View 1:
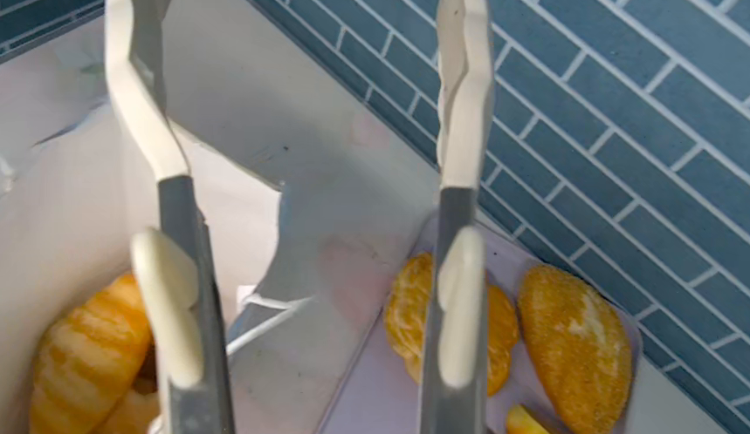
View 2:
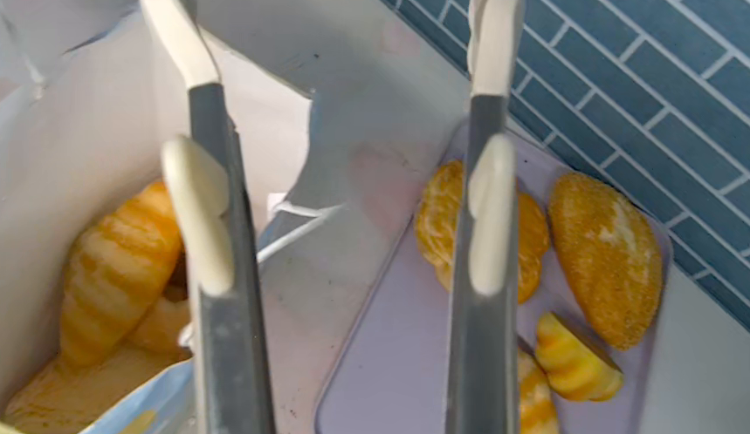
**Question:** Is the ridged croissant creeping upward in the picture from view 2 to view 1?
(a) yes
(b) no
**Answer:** b

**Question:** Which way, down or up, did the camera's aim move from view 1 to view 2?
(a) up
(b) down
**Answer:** b

